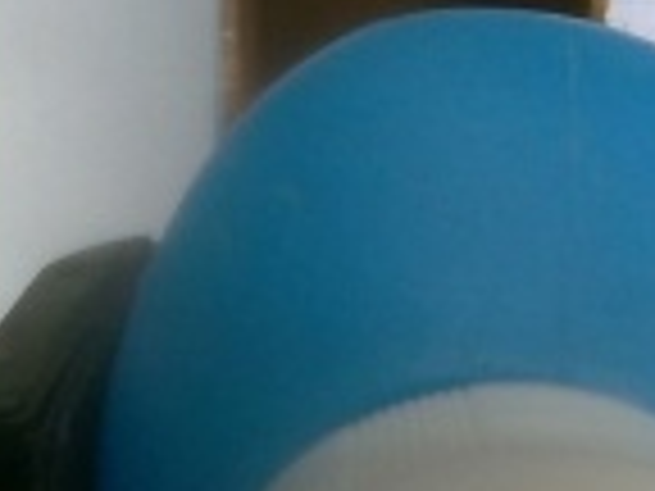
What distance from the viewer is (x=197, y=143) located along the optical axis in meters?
0.428

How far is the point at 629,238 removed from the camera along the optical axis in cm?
7.4

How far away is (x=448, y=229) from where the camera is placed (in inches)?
2.88

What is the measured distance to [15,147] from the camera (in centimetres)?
43.0

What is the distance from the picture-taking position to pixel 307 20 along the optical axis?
400mm

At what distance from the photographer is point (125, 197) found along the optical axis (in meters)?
0.431

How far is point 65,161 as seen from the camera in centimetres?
43.0

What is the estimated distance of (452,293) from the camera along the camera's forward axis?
2.82 inches

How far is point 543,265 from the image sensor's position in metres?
0.072
